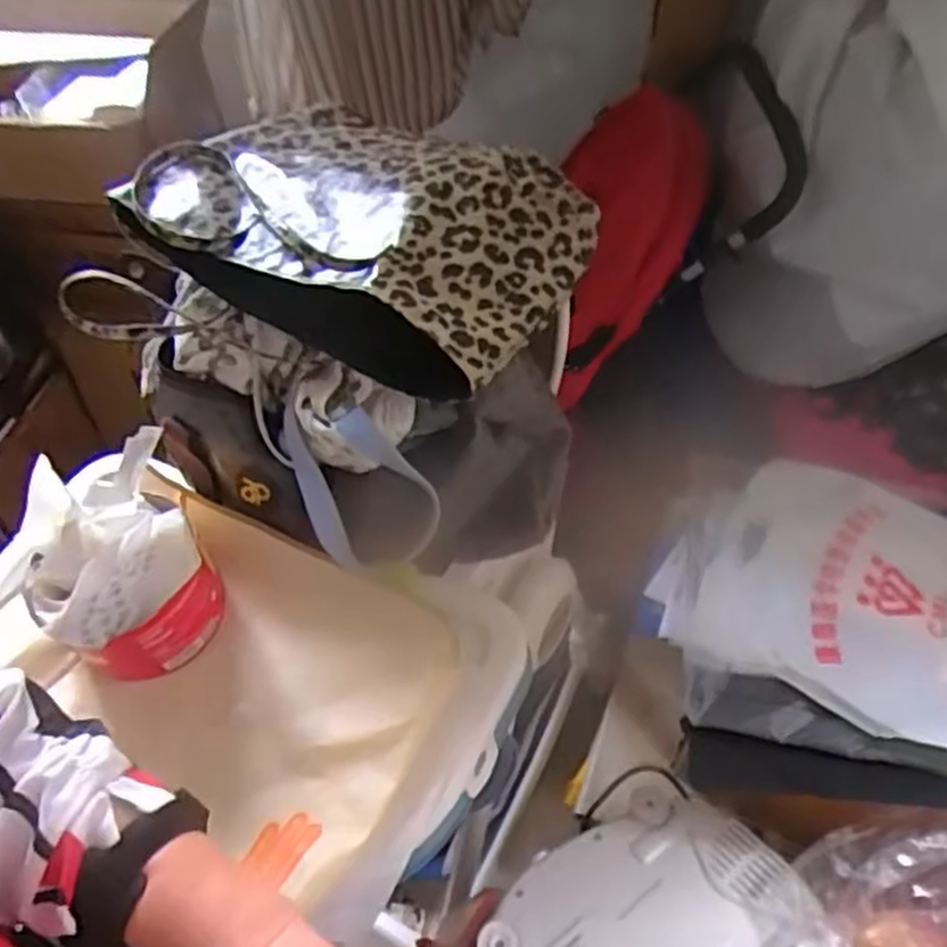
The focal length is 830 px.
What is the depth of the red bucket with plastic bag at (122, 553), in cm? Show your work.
Edge pixels: (48, 470), (132, 680)
Real size ≈ 19.3 cm
Size in the image = √((132 - 48)² + (680 - 470)²) = 226 px
Depth = focal length × real size / size in the image = 830 × 19.3 / 226 = 70.9 cm
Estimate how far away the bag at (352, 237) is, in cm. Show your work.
Edge pixels: (156, 153), (529, 343)
Real size ≈ 37.2 cm
Size in the image = √((529 - 156)² + (343 - 153)²) = 419 px
Depth = focal length × real size / size in the image = 830 × 37.2 / 419 = 73.7 cm
